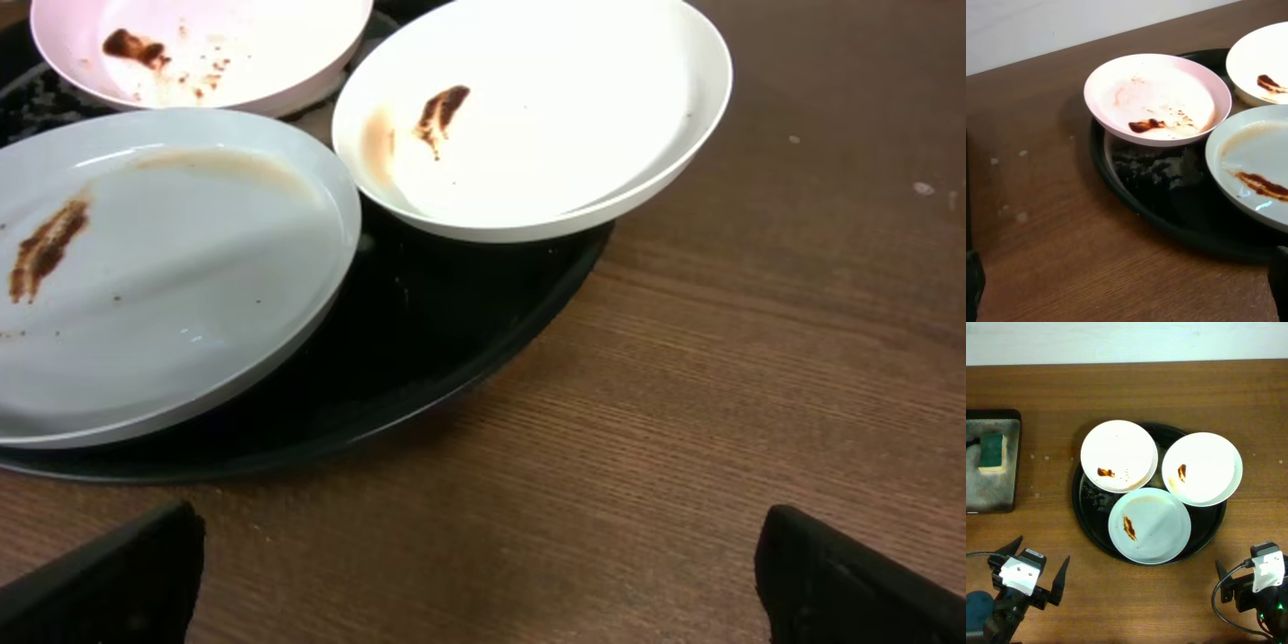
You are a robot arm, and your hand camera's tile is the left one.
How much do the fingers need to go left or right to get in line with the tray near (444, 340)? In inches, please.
0.5 inches left
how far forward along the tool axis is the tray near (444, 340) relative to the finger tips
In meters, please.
0.135 meters
